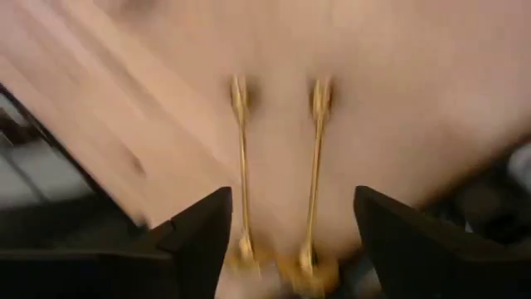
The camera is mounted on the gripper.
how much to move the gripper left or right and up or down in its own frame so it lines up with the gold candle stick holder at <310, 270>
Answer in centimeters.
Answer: right 4.2; down 19.2
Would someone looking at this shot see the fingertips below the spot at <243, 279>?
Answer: no
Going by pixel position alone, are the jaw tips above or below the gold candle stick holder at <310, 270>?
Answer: above
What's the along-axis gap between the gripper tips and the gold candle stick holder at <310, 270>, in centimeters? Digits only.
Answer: 15.7
